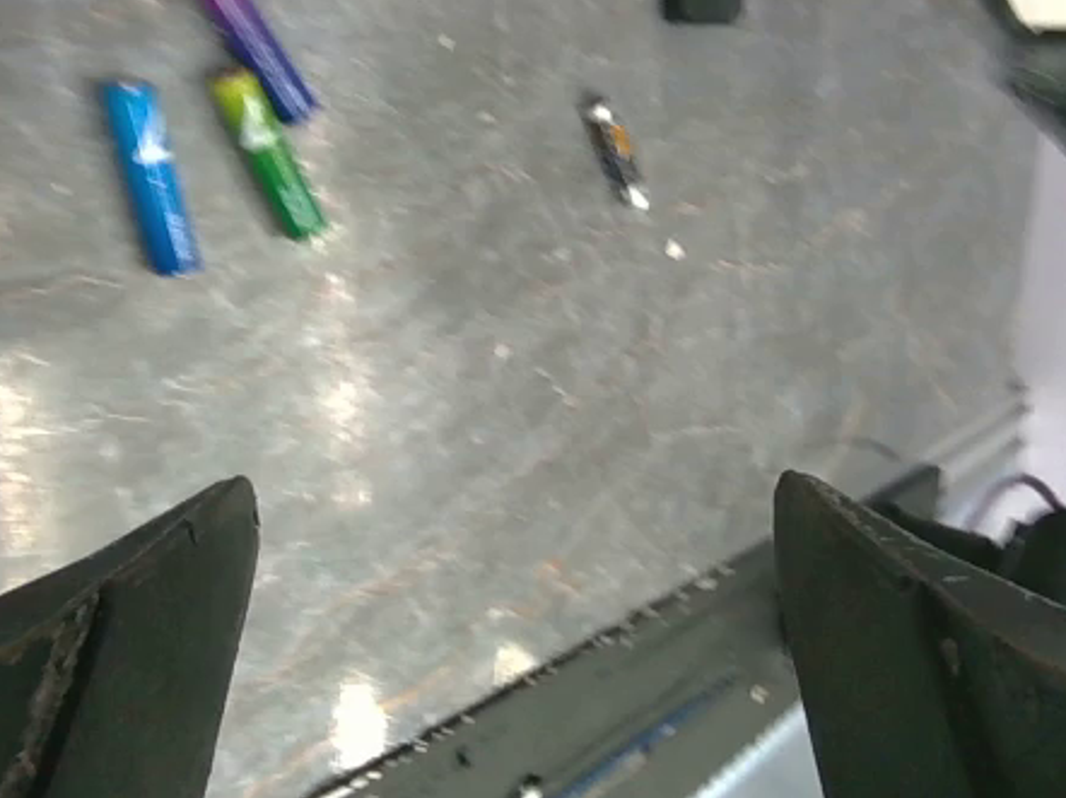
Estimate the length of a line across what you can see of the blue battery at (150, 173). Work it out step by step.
True span ≈ 4.2 cm
Edge pixels: (127, 81), (176, 273)
Span in the image = √((176 - 127)² + (273 - 81)²) = 198 px
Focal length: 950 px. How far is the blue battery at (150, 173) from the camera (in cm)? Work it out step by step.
Distance from the camera = focal length × true span / span in the image = 950 × 4.2 / 198 = 20.2 cm
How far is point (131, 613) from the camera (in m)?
0.101
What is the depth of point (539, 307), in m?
0.318
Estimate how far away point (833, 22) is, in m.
0.430
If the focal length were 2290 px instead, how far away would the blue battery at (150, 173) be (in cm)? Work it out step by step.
Distance from the camera = focal length × true span / span in the image = 2290 × 4.2 / 198 = 48.6 cm
